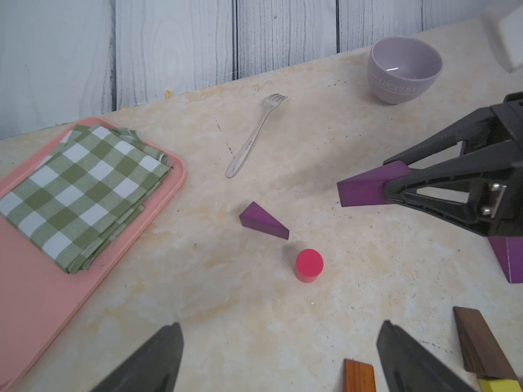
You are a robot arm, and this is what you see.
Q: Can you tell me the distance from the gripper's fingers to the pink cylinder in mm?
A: 146 mm
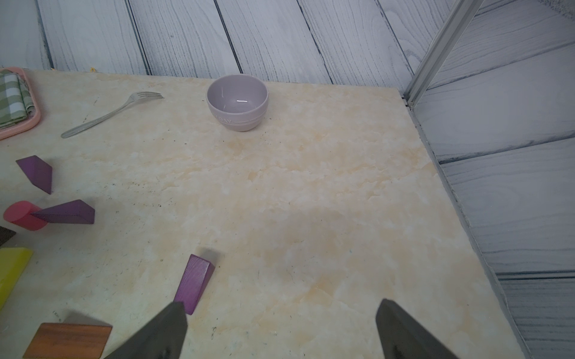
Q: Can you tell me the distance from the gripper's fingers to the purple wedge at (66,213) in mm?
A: 349 mm
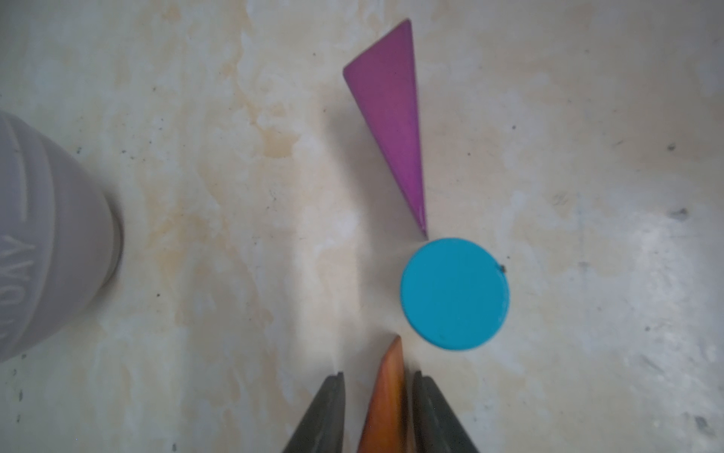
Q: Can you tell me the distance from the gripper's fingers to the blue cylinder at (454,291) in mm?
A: 51 mm
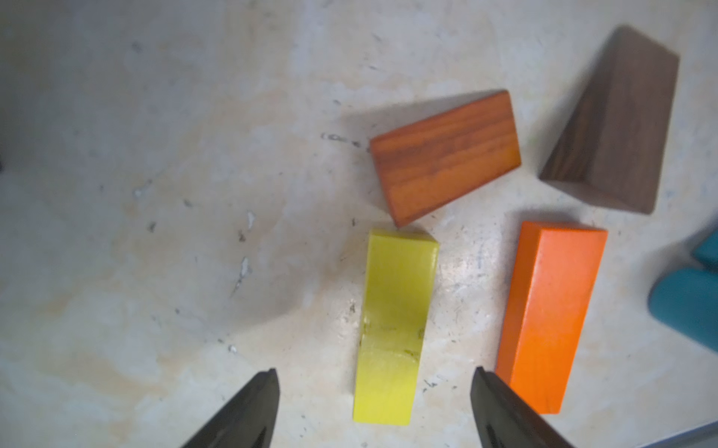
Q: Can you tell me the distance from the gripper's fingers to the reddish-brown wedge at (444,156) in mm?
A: 82 mm
